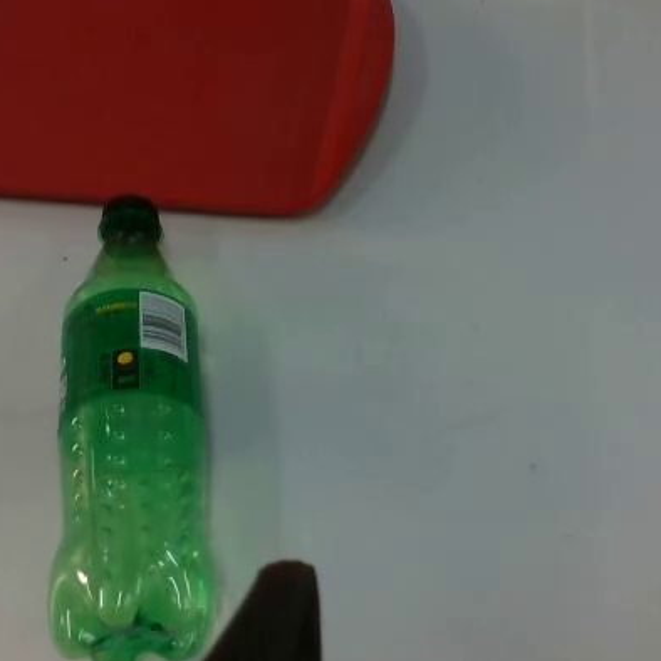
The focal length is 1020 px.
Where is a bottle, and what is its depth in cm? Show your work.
Position in the image: (133, 591)
Edge pixels: (59, 435), (205, 435)
Size in the image = 205 - 59 = 146 px
True size ~ 6.0 cm
Depth = focal length * true size / size in the image = 1020 * 6.0 / 146 = 41.9 cm
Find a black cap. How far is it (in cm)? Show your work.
Position in the image: (128, 217)
Edge pixels: (103, 217), (158, 219)
Size in the image = sqrt((158 - 103)**2 + (219 - 217)**2) = 55 px
True size ~ 2.8 cm
Depth = focal length * true size / size in the image = 1020 * 2.8 / 55 = 51.9 cm
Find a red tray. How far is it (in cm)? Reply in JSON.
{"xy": [215, 83], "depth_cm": 65.2}
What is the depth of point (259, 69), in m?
0.660
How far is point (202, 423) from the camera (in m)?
0.443
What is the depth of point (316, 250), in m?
0.560
